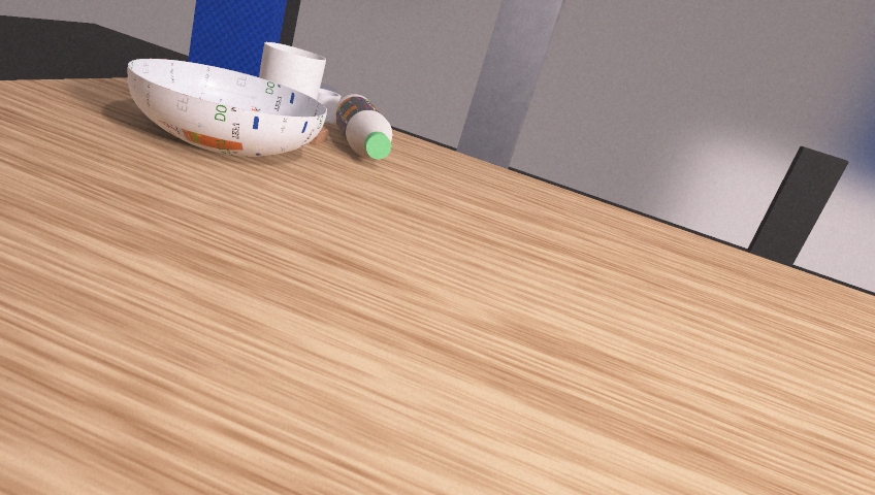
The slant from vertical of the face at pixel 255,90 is 11°.
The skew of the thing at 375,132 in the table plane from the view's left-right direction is 72°.
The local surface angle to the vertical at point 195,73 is 7°.
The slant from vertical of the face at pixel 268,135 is 20°.
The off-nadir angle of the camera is 70°.
